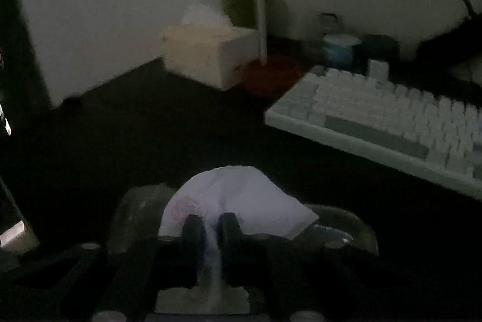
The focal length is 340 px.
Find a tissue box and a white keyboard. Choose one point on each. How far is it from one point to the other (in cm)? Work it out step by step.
Tissue box: at (210, 55), depth ≈ 47.5 cm
White keyboard: at (413, 127), depth ≈ 31.7 cm
Gap across the image ≈ 24.1 cm
Depth gap = 47.5 − 31.7 = 15.8 cm
Total distance = √(gap across the image² + depth gap²) = √(24.1² + 15.8²) = 28.8 cm
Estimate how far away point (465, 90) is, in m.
0.405
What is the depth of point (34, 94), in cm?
118.4
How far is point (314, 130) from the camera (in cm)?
36.0
